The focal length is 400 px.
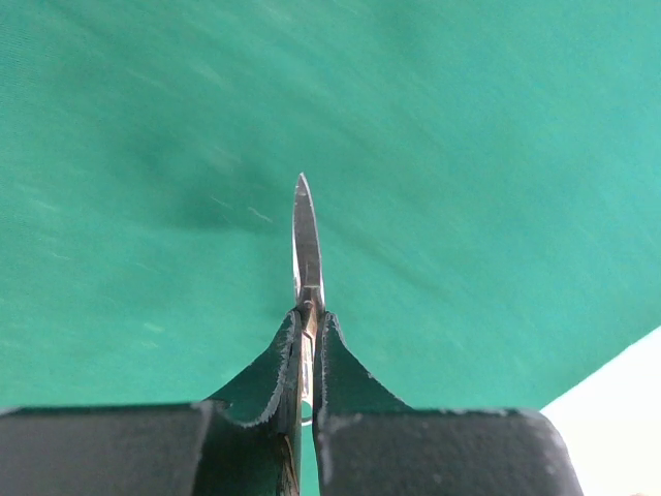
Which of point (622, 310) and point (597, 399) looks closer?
point (622, 310)

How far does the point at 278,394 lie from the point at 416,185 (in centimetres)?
11.4

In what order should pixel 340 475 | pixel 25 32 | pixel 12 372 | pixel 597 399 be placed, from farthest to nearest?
pixel 597 399
pixel 12 372
pixel 25 32
pixel 340 475

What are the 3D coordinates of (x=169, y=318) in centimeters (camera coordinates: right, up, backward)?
(-8.0, -3.2, -19.0)

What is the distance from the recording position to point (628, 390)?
295 millimetres

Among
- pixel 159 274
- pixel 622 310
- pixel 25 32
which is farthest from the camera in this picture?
pixel 622 310

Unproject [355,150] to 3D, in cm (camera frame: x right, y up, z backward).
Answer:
(0.7, 3.9, -15.5)

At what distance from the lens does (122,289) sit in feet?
0.580

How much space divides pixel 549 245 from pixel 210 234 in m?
0.161

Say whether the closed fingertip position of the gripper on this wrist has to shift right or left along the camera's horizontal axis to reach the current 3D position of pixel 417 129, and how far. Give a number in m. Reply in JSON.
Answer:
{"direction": "right", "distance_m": 0.039}

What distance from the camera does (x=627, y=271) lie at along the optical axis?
0.714ft

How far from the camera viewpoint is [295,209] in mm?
161

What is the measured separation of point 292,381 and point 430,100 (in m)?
0.112

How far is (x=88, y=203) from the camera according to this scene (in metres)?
0.151

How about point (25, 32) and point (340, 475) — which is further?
point (25, 32)

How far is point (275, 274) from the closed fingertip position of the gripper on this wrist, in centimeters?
4.4

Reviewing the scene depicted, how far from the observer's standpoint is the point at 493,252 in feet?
0.641

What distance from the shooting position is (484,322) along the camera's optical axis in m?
0.225

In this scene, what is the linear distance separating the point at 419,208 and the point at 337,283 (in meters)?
0.053

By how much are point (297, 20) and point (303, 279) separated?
0.083 metres

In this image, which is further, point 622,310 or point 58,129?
point 622,310

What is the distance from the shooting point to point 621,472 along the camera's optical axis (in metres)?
0.381

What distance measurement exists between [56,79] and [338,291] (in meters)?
0.136

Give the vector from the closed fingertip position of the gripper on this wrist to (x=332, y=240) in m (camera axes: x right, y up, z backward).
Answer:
(0.006, 0.029, -0.029)

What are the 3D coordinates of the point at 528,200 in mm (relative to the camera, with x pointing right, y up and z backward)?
(86, 23, -180)

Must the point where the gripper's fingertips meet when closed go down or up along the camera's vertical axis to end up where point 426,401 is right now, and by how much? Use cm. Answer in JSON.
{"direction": "down", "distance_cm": 7.3}

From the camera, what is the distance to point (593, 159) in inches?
6.78
